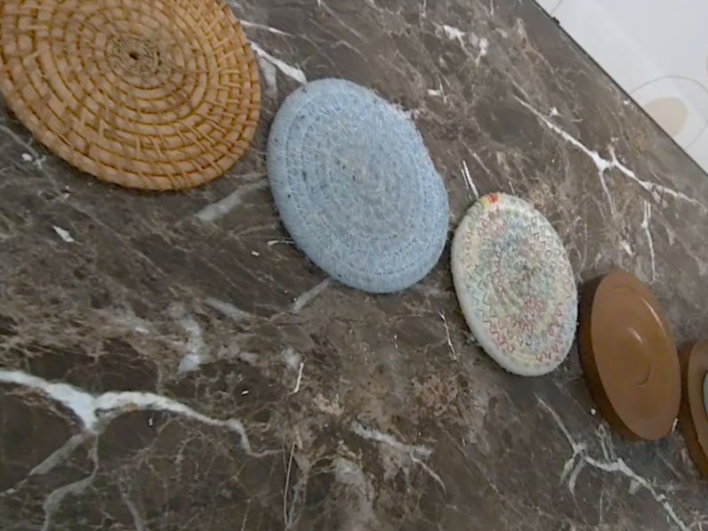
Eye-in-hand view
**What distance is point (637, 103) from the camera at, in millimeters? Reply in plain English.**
Measured from the camera, point (637, 103) is 578 mm away.

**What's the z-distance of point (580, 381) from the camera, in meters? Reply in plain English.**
Along the camera's viewing axis, point (580, 381) is 0.371 m out.

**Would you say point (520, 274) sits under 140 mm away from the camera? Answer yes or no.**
no

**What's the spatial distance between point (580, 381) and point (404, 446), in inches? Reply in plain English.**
The vector from point (580, 381) to point (404, 446) has a length of 5.9 in.

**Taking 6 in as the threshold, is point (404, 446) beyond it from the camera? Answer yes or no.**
yes

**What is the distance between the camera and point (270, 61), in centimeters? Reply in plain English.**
Measured from the camera, point (270, 61) is 29.6 cm away.

